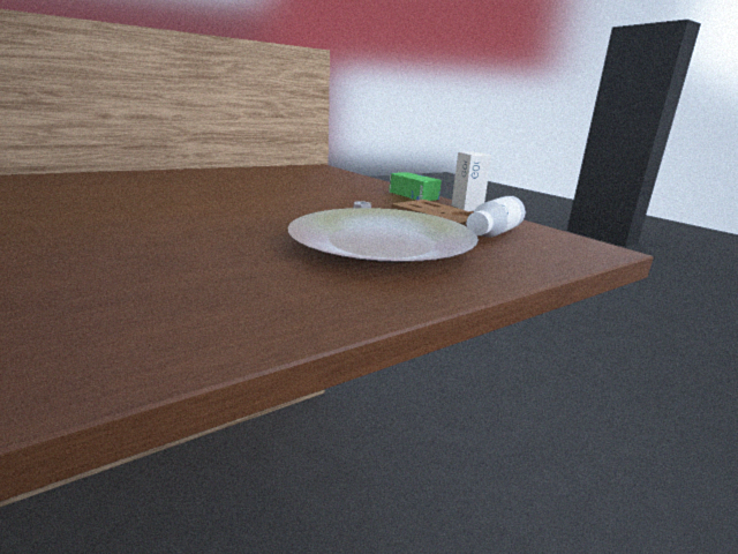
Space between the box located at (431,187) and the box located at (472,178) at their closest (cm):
4 centimeters
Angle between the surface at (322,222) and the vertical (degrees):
74°
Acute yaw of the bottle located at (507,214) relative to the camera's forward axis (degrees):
38°
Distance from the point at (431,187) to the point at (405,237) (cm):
26 centimeters
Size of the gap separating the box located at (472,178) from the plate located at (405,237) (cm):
13 centimeters
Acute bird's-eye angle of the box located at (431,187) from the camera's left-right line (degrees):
54°
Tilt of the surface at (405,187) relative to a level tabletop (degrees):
90°
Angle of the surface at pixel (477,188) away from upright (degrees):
0°
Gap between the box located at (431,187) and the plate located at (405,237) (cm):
16 centimeters
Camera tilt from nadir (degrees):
68°
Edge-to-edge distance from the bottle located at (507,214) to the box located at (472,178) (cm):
8 centimeters
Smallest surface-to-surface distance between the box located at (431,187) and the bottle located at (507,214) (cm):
17 centimeters
